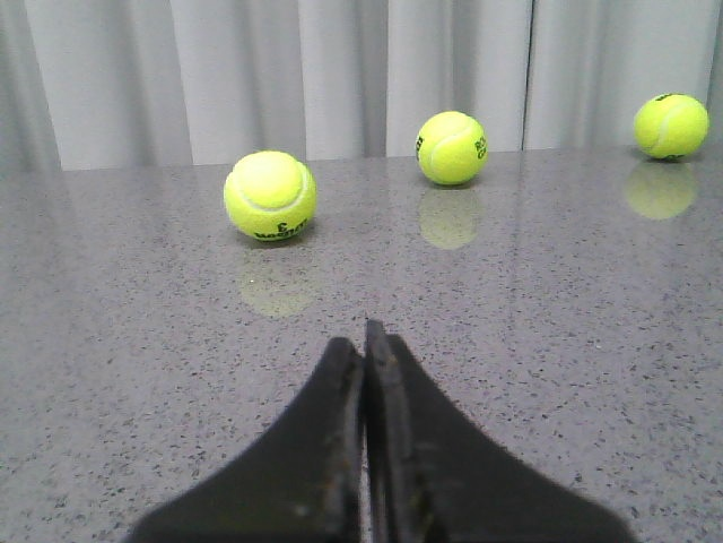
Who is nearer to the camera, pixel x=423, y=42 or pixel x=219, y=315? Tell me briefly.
Pixel x=219, y=315, I think.
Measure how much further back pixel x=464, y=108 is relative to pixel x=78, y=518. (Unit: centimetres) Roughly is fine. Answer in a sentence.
Pixel x=464, y=108 is farther by 45 cm.
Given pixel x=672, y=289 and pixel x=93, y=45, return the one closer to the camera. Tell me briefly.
pixel x=672, y=289
